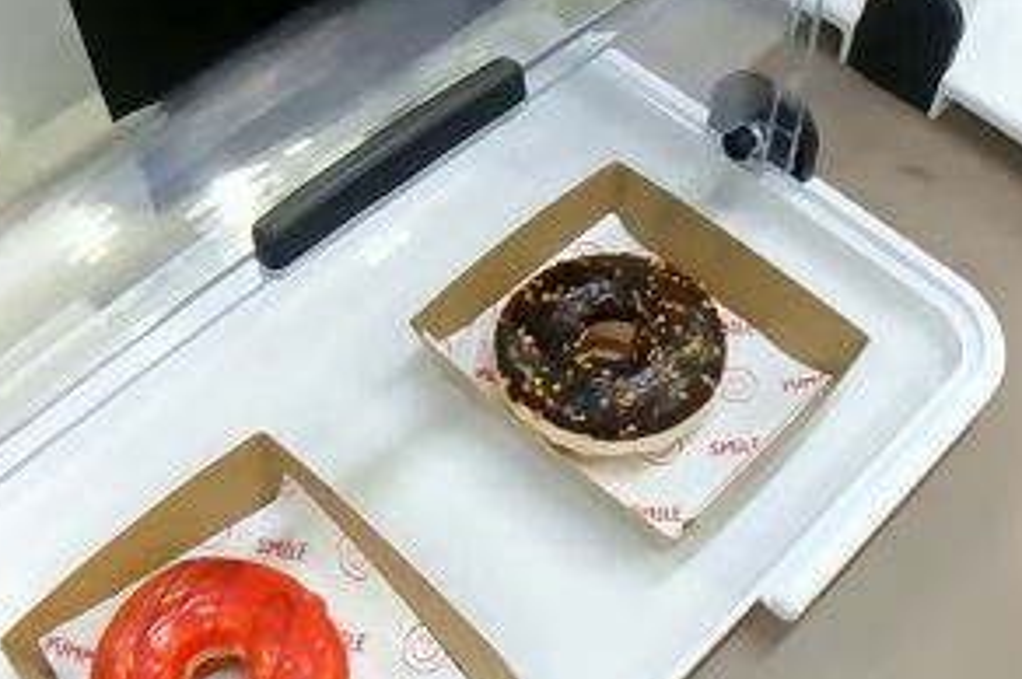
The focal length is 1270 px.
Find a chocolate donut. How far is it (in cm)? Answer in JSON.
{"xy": [610, 337], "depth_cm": 50.5}
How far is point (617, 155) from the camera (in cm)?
59.8
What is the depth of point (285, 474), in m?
0.472
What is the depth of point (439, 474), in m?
0.497
